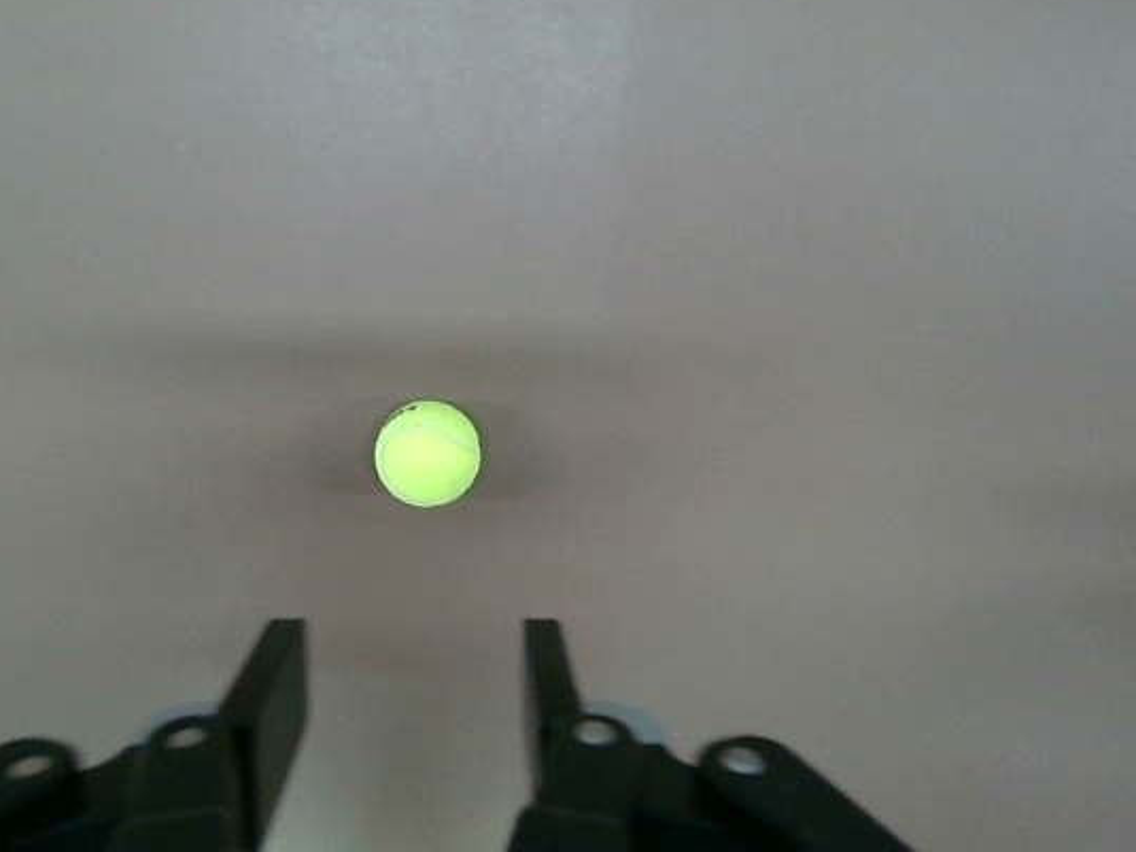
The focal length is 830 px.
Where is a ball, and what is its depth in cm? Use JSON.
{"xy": [429, 438], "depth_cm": 49.3}
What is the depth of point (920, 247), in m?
0.528
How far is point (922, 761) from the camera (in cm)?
61.5
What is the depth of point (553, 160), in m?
0.505
